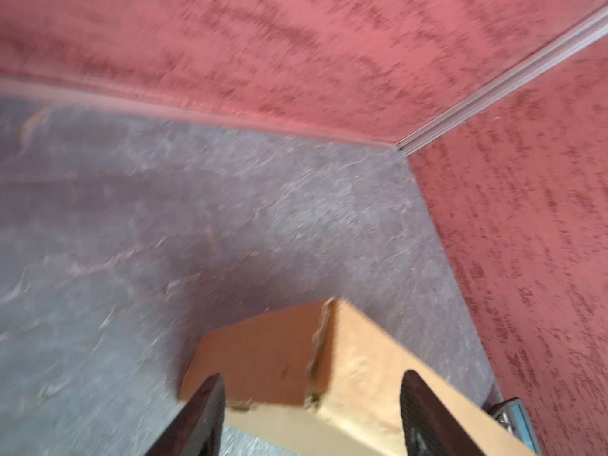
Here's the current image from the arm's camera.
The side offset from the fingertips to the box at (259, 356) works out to 3.0 centimetres left.
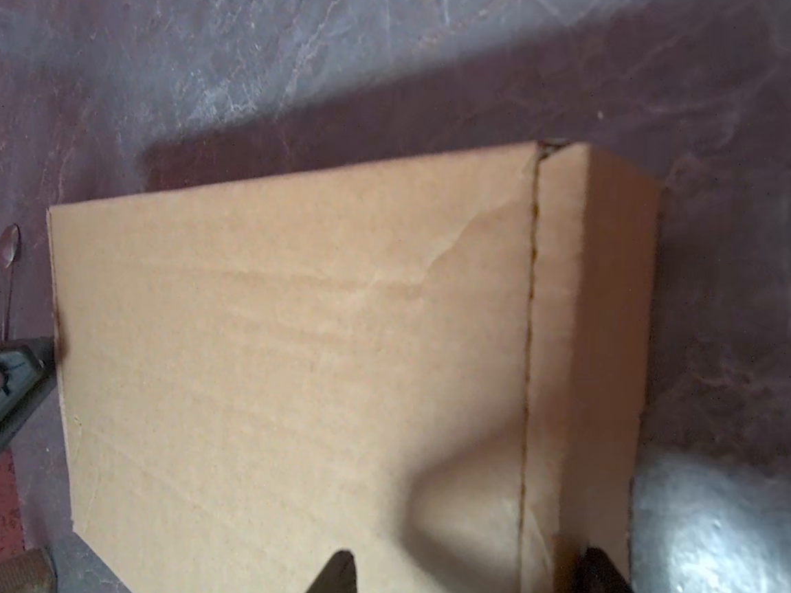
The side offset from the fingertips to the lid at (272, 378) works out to 5.0 centimetres left.
